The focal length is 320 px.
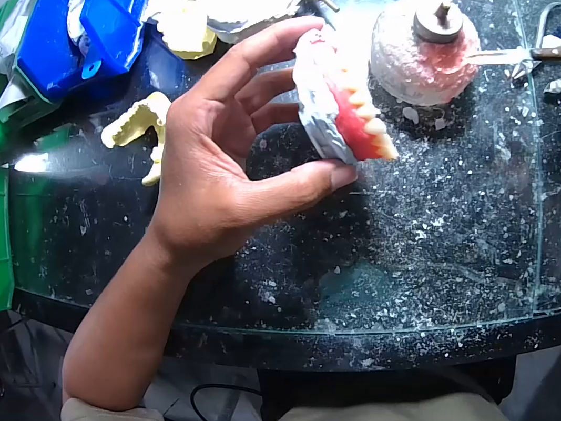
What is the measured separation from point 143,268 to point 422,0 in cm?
23.0

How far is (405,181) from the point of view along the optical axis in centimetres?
21.2

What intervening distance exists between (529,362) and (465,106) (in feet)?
3.724

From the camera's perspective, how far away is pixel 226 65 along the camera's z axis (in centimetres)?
14.1

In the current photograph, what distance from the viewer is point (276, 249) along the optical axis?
0.229 metres

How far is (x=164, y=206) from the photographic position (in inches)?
6.32

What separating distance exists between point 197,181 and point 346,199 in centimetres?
11.1

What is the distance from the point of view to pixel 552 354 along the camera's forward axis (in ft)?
2.548

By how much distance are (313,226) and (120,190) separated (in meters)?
0.169

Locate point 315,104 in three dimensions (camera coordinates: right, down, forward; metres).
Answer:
(0.013, -0.045, 0.132)

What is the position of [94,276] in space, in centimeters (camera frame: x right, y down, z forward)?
(-18.0, 5.8, 26.5)

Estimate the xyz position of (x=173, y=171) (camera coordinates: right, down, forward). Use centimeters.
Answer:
(-5.3, -1.9, 15.2)

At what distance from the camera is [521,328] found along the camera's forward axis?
19.4 cm

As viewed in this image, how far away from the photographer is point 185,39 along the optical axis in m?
0.223

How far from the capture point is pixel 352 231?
21.9 centimetres

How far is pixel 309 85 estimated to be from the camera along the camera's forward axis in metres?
0.132
